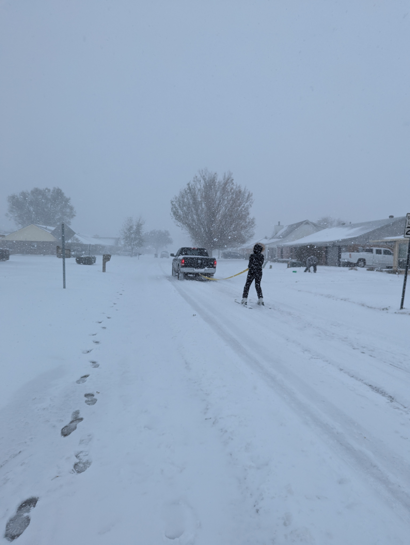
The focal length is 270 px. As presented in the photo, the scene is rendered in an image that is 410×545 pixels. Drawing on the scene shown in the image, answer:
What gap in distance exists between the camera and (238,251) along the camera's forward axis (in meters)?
71.9

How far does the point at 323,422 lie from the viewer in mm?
2604

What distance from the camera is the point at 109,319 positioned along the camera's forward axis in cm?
602

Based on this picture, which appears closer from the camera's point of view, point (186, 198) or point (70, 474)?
point (70, 474)

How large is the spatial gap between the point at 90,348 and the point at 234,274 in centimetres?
1638

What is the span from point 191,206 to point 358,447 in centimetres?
3549

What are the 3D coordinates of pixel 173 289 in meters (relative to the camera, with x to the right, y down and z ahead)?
(-1.28, 0.68, 10.77)

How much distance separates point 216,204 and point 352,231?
1672 centimetres

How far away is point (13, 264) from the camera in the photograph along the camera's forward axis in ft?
61.4

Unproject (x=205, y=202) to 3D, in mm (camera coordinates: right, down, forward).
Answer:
(79, -9198, 35375)

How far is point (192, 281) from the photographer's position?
14.0 m

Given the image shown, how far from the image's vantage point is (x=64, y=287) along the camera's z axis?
892 centimetres

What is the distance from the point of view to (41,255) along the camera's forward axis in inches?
1790

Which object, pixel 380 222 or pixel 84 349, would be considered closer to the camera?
pixel 84 349

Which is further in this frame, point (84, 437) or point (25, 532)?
point (84, 437)

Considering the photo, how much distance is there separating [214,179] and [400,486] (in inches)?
1418

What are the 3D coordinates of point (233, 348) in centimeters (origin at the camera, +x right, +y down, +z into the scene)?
(47, 126, 448)

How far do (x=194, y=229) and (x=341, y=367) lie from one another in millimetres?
33560

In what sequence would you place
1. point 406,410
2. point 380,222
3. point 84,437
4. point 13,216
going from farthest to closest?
point 13,216 → point 380,222 → point 406,410 → point 84,437

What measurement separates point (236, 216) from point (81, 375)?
3365 centimetres

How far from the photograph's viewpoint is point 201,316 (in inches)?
257

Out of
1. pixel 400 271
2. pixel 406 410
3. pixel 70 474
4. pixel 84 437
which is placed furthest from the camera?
pixel 400 271

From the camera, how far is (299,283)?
13945 mm
